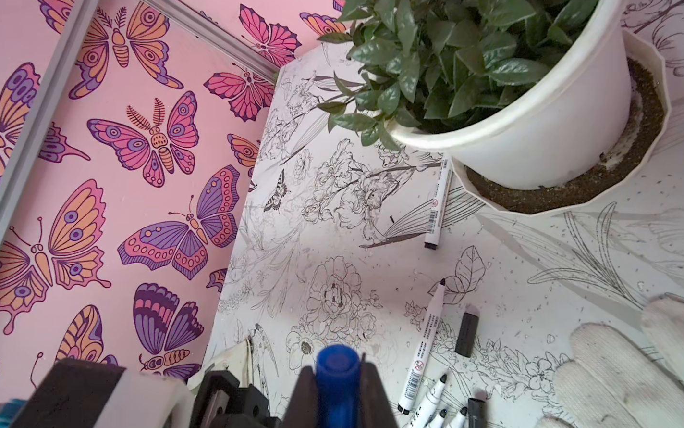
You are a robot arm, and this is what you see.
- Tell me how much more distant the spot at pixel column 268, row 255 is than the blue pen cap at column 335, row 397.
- 20.3 inches
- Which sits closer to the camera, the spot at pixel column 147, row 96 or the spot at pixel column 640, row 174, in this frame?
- The spot at pixel column 640, row 174
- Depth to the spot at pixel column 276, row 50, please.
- 29.6 inches
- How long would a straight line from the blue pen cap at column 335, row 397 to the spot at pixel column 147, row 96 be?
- 29.8 inches
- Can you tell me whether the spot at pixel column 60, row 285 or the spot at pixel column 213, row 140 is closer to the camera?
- The spot at pixel column 60, row 285
